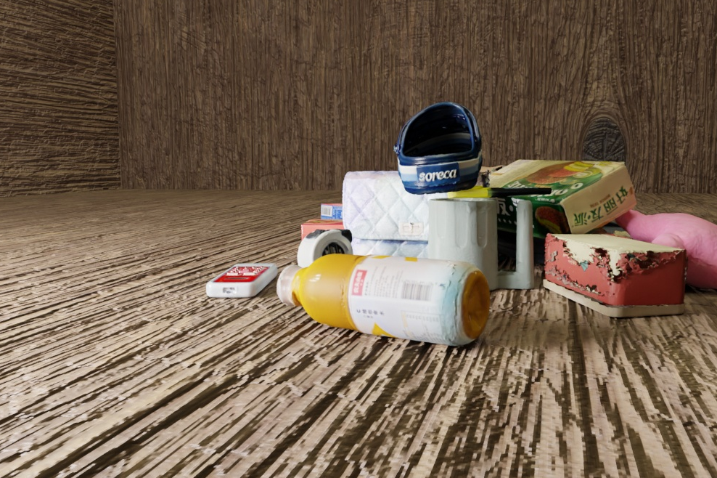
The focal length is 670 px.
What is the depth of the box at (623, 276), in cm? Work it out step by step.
Edge pixels: (543, 271), (685, 280)
Real size ≈ 14.9 cm
Size in pixels = √((685 − 543)² + (280 − 271)²) = 142 px
Depth = focal length × real size ÷ size in pixels = 670 × 14.9 ÷ 142 = 70.3 cm
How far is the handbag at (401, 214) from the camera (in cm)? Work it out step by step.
Edge pixels: (341, 197), (448, 197)
Real size ≈ 14.2 cm
Size in pixels = 448 − 341 = 107 px
Depth = focal length × real size ÷ size in pixels = 670 × 14.2 ÷ 107 = 88.9 cm
